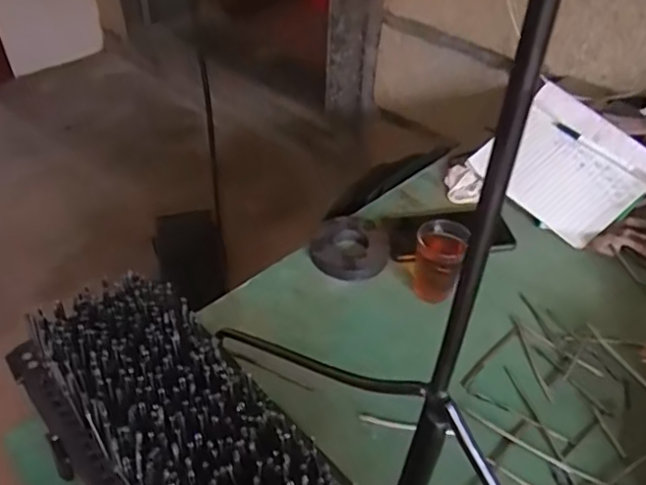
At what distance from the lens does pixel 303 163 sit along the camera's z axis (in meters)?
1.712

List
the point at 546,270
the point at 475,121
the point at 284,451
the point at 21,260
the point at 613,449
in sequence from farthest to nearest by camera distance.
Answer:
the point at 21,260 → the point at 475,121 → the point at 546,270 → the point at 613,449 → the point at 284,451

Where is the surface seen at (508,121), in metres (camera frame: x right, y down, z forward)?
(0.065, -0.042, 0.205)

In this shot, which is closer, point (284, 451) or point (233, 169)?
point (284, 451)

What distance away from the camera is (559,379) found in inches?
23.29

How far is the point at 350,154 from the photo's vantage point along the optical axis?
5.585 ft

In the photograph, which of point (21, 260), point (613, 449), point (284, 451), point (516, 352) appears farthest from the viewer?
point (21, 260)

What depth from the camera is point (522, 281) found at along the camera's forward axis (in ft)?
2.281

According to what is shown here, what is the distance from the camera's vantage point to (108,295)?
492 mm

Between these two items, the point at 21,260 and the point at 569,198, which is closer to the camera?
the point at 569,198

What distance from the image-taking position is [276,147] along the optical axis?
1.682 m

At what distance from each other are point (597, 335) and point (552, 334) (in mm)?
48

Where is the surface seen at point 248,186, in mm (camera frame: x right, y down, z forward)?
(-223, -165, 1723)

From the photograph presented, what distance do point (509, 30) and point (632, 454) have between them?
80.8 cm

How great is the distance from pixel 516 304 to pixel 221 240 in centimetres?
115.5

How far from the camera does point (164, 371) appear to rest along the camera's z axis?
42.9 cm

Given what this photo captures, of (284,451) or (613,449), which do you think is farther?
(613,449)

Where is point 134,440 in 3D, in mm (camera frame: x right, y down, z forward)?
(-130, 136, 387)

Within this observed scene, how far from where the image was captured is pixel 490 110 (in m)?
1.306

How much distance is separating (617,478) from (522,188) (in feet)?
1.360

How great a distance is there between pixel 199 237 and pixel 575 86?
105.2cm

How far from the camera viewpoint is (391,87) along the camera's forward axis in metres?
1.470

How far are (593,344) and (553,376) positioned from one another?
0.227ft
